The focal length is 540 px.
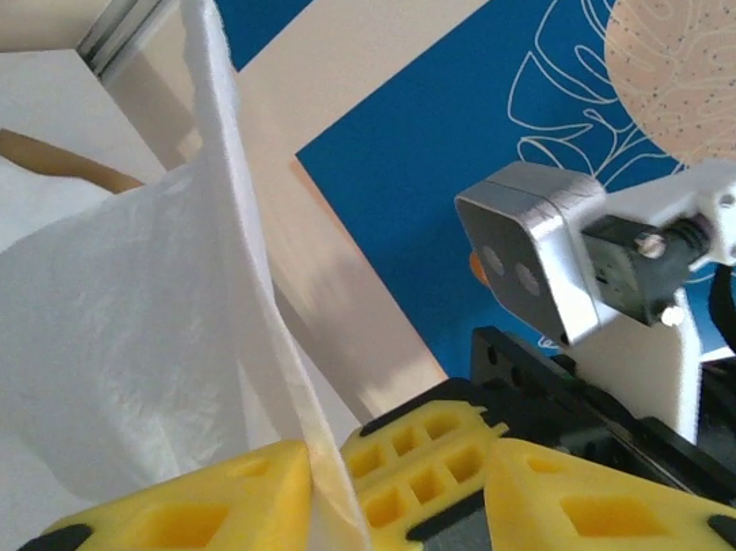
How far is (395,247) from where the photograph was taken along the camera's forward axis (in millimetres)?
619

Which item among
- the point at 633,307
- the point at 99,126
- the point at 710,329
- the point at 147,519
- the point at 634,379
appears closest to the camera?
the point at 147,519

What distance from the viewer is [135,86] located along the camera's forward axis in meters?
0.660

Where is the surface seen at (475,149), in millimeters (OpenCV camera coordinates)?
(111, -129, 544)

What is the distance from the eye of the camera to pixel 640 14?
0.449 meters

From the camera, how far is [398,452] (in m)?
0.158

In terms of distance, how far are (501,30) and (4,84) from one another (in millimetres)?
477

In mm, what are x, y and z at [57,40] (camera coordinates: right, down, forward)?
(-340, -258, 589)

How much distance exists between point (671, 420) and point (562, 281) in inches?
2.06

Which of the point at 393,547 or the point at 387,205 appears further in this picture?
the point at 387,205

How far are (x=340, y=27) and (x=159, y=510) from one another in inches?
21.83

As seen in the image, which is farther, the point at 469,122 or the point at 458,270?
the point at 458,270

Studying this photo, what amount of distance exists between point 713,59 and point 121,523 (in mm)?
547

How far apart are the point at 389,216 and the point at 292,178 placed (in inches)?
4.91

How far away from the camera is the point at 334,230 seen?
2.097 feet

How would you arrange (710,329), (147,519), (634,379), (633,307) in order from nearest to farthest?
1. (147,519)
2. (633,307)
3. (634,379)
4. (710,329)

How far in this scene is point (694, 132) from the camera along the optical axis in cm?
46.9

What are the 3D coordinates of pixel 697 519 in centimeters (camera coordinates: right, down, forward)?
(3.9, 2.9, 6.2)

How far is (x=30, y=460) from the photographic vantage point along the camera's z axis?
0.398 metres

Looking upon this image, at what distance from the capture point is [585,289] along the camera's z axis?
129 mm

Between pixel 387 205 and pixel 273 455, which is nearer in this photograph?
pixel 273 455

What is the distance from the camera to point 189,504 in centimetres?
7.2

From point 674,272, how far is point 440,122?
18.00 inches
